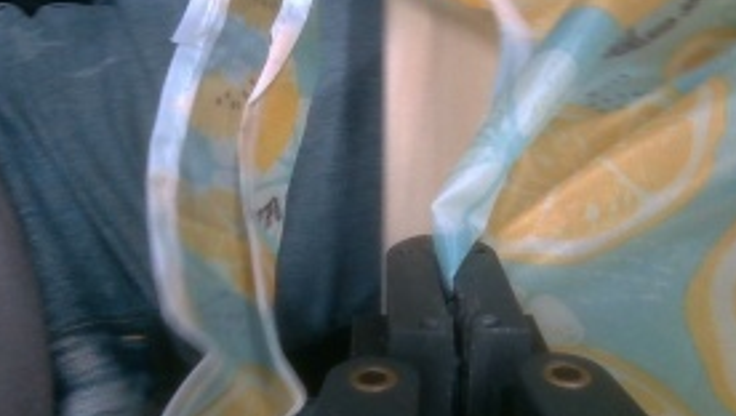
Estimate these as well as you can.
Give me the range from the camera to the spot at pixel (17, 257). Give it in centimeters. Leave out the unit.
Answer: 18.3
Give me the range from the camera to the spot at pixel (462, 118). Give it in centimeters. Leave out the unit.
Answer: 17.2
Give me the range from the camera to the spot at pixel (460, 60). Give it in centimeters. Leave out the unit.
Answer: 17.6
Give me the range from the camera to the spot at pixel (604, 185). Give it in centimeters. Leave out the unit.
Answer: 11.8
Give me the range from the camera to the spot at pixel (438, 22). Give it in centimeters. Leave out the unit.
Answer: 17.8
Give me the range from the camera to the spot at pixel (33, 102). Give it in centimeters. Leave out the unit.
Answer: 23.1
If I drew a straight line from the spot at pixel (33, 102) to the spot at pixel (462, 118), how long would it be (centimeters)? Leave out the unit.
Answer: 17.0
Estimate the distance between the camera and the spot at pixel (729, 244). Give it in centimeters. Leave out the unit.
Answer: 11.1
